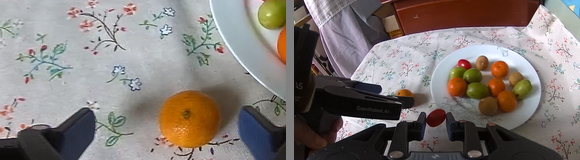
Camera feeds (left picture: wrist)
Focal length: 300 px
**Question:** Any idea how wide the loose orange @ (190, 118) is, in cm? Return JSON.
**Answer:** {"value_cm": 3.4}

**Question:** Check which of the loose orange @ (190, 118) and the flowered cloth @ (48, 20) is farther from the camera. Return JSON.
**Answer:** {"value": "flowered cloth"}

